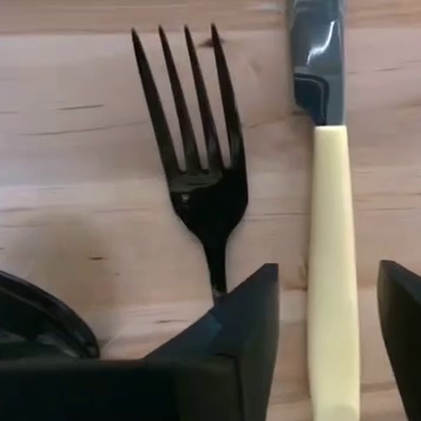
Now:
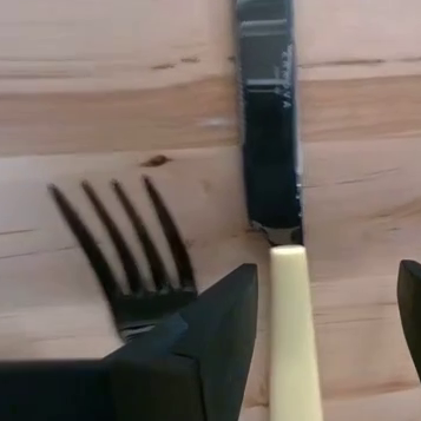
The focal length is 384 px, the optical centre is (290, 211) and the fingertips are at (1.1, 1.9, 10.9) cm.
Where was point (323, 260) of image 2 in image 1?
[362, 146]
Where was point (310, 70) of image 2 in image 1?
out of view
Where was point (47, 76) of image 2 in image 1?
out of view
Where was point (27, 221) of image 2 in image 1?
[100, 96]
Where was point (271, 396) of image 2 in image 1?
[310, 292]
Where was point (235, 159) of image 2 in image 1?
[283, 43]
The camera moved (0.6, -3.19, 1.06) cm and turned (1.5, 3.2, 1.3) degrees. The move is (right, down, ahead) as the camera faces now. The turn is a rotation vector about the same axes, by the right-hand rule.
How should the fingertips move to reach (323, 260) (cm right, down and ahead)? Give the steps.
Match in image 1: (362, 146)
Lens distortion: small
With the camera's turn undone = (362, 146) rotated by (-1.5, -3.2, -1.3) degrees = (338, 155)
Disparity in y = 155 − 260 = -105 px
Pixels from centre = 155 − 211 = -56 px
Depth = (focal length × move down − pixels from centre × move ahead) / disparity = (384 × (-3.19) − (-56) × 1.06) / (-105) = (-1224.96 − (-59.36)) / (-105) = -1165.6 / (-105) = 11.1 cm
Right of the camera = (x − centre x) × depth / focal length = (323 − 290) × 11.1 / 384 = 1.0 cm
Down from the camera = (y − centre y) × depth / focal length = (260 − 211) × 11.1 / 384 = 1.4 cm
From the fingertips = (right, down, depth) − fingertips = (1.0, 1.4, 11.1) − (1.1, 1.9, 10.9) = (-0.1, -0.5, 0.2) cm
Between the fingers? yes
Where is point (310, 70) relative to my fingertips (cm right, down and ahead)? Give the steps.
Match in image 1: out of view, so can't triangulate
Depth ≈ 9.7 cm
Right of the camera = (x − centre x) × depth / focal length = (310 − 290) × 9.7 / 384 = 0.5 cm
Down from the camera = (y − centre y) × depth / focal length = (70 − 211) × 9.7 / 384 = -3.6 cm
From the fingertips = (right, down, depth) − fingertips = (0.5, -3.6, 9.7) − (1.1, 1.9, 10.9) = (-0.6, -5.5, -1.2) cm
Between the fingers? no
